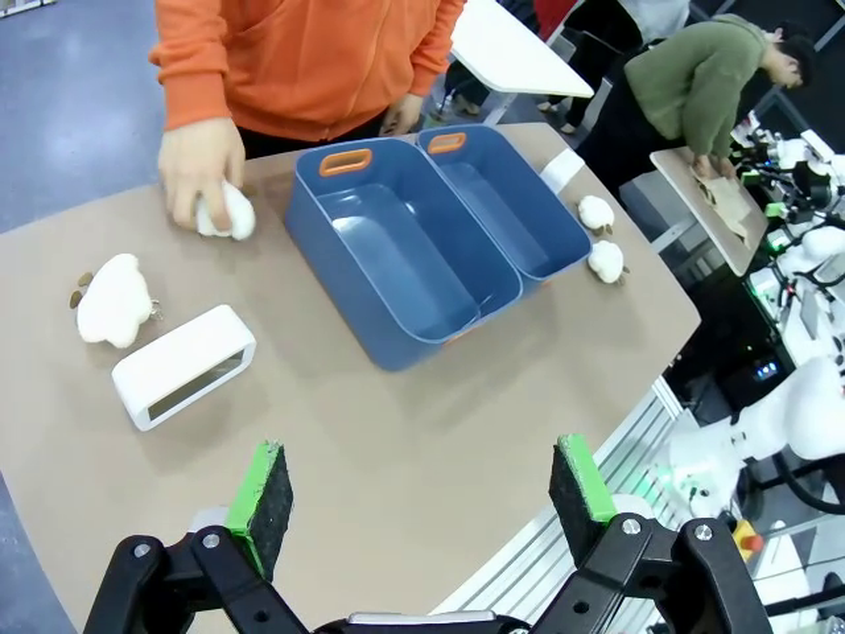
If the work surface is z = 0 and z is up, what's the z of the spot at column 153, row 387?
Around 68 mm.
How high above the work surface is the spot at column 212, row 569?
Around 366 mm.
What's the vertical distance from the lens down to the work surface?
Around 471 mm.
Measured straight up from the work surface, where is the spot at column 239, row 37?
Around 136 mm.
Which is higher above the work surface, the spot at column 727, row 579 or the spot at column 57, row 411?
The spot at column 727, row 579.
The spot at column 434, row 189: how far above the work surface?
Around 74 mm.
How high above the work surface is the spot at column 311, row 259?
Around 18 mm.
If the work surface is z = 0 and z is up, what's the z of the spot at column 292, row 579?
Around 0 mm.
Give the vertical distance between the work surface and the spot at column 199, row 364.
Around 67 mm.
